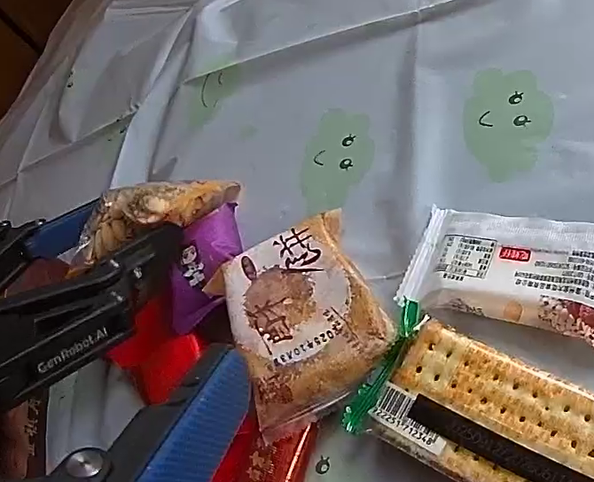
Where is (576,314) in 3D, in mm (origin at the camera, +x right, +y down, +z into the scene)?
(98, 28, 174)

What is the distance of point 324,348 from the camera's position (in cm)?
21.7

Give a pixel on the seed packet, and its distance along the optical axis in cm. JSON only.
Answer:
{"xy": [160, 200], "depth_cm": 27.0}

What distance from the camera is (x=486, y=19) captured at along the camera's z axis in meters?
0.273

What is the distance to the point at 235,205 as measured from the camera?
0.309 m

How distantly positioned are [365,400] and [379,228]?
3.31 inches

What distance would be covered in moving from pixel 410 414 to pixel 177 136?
0.267 meters

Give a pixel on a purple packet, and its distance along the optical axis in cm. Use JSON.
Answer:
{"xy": [205, 258], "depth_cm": 27.0}

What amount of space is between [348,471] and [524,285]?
0.341 feet

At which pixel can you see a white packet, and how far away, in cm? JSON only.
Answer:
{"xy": [524, 267], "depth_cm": 19.3}

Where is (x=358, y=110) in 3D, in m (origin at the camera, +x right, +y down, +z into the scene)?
(0.033, -0.072, 0.295)

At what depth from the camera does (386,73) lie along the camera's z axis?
29.6 centimetres

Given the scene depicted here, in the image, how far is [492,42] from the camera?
0.264 m

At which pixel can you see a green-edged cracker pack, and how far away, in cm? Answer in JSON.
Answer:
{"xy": [506, 426], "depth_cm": 16.6}

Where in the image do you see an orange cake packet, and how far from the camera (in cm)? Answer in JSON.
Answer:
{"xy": [302, 311], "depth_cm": 22.7}

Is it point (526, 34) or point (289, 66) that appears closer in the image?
point (526, 34)

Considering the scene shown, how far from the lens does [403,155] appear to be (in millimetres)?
264

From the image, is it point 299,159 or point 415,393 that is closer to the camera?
point 415,393

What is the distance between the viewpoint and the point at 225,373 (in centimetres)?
11.1

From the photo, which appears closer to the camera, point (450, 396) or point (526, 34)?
point (450, 396)

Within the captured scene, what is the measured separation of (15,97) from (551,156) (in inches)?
52.49

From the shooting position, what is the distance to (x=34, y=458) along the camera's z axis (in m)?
0.320
